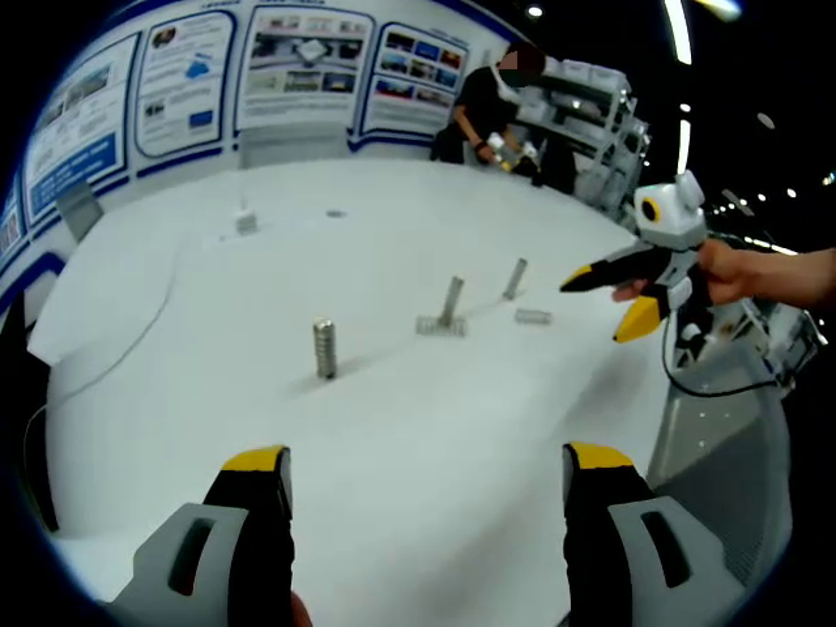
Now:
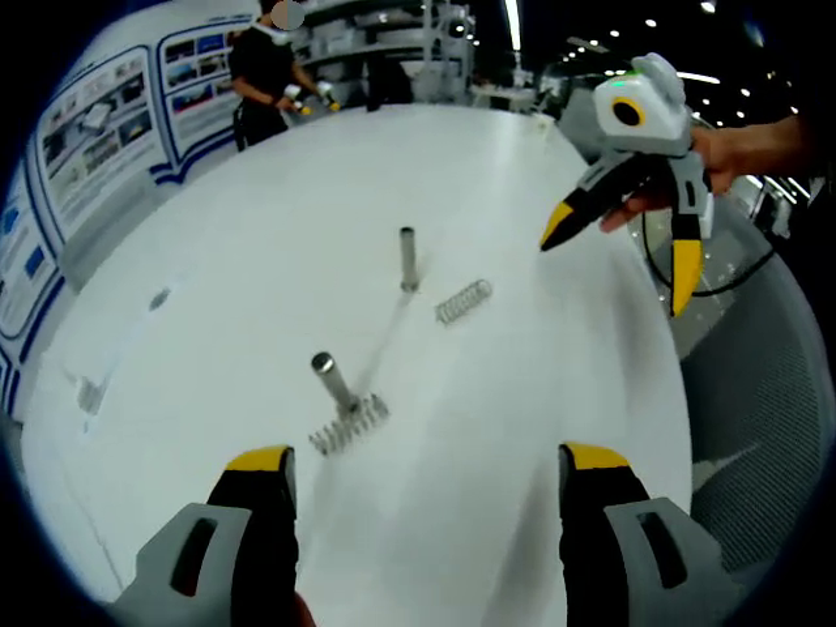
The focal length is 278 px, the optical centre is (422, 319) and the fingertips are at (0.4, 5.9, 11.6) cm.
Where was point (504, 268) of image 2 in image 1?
[567, 317]
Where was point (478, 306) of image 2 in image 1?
[540, 325]
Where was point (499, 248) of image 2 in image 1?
[570, 307]
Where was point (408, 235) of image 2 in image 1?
[521, 264]
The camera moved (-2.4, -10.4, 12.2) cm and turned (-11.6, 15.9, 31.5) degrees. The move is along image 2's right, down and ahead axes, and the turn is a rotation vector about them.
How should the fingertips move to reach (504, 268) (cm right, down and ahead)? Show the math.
Match in image 1: (567, 317)
Lens distortion: too large to triangulate
Depth by eye ≈ 25.8 cm
Right of the camera ≈ 8.0 cm
Down from the camera ≈ -5.0 cm
From the fingertips = (right, down, depth) - fingertips = (8.0, -5.0, 25.8) - (0.4, 5.9, 11.6) = (7.6, -10.9, 14.2) cm
Is that point where the fingertips would close? no
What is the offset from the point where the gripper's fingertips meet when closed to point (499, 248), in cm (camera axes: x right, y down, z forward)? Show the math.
Match in image 1: (570, 307)
Lens distortion: too large to triangulate
Depth by eye ≈ 27.9 cm
Right of the camera ≈ 8.1 cm
Down from the camera ≈ -7.5 cm
From the fingertips = (right, down, depth) - fingertips = (8.1, -7.5, 27.9) - (0.4, 5.9, 11.6) = (7.7, -13.4, 16.3) cm
Is that point where the fingertips would close? no
